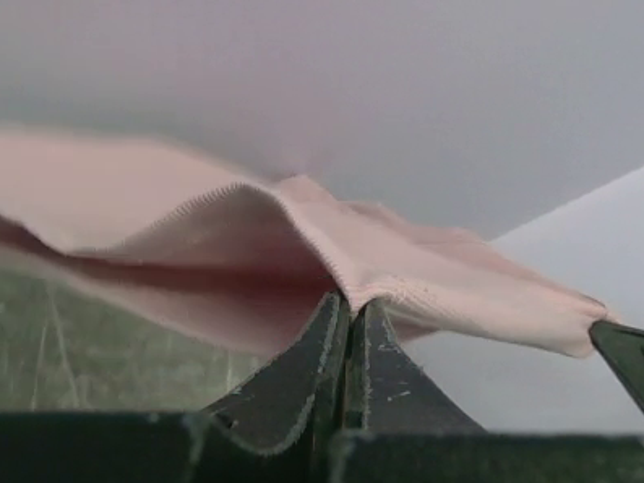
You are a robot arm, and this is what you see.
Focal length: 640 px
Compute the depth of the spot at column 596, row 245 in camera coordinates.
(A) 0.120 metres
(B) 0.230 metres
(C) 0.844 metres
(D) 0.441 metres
C
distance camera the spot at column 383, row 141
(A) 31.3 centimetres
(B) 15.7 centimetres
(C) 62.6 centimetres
C
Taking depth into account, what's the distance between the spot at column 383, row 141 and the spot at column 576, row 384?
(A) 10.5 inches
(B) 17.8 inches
B
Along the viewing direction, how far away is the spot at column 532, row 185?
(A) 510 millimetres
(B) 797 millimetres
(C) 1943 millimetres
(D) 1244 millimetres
B
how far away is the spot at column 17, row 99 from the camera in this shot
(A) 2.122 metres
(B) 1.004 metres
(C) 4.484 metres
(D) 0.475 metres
D
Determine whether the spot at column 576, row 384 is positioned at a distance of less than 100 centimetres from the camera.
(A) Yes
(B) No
A
